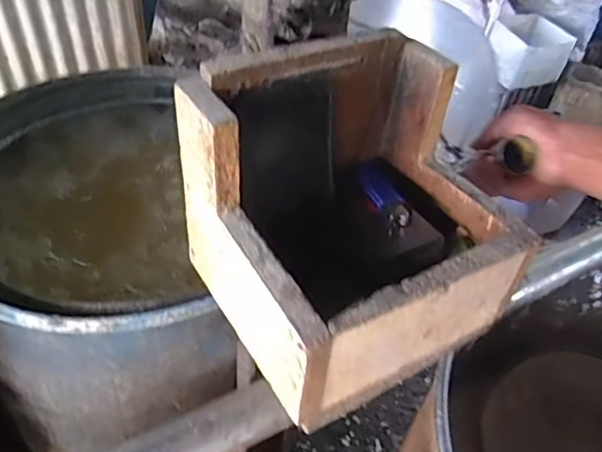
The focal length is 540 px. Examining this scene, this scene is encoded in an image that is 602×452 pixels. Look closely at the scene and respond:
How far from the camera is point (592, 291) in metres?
1.116

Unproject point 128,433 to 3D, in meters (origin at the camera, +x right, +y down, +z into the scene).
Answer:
(-0.231, 0.277, 0.726)

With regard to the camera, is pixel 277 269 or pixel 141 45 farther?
pixel 141 45

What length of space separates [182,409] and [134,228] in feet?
0.860

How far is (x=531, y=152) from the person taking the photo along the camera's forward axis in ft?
1.761

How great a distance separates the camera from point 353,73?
429 millimetres

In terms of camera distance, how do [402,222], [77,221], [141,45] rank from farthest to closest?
[141,45] → [77,221] → [402,222]

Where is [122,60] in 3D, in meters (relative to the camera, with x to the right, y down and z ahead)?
(-0.736, -0.682, 2.230)

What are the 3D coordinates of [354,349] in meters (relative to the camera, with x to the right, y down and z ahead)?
(0.034, 0.079, 0.348)

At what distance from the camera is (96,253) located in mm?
752

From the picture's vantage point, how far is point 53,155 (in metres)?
0.876

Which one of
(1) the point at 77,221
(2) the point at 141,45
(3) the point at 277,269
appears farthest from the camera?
(2) the point at 141,45

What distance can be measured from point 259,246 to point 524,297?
0.615 meters

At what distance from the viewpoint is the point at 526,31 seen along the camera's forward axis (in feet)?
7.860

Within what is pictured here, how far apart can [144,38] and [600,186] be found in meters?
2.165

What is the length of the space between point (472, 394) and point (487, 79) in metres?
0.696

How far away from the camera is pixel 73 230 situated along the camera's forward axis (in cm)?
77.2

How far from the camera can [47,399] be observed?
2.264 feet

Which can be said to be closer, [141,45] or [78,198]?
[78,198]

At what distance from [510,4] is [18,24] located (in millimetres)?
2063

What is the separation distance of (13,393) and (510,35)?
2.208 m

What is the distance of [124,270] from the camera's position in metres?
0.730

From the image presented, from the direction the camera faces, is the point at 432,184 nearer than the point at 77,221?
Yes
